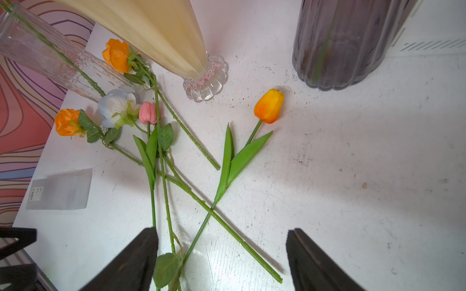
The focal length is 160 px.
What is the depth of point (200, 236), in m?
0.25
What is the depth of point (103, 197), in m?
0.35
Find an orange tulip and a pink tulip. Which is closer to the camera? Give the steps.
Orange tulip: at (267, 107), depth ≈ 22.6 cm
Pink tulip: at (148, 116), depth ≈ 31.8 cm
Compare the depths: 22.6 < 31.8
Closer: orange tulip
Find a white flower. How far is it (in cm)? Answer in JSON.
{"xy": [118, 108], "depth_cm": 32.4}
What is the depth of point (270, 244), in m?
0.21
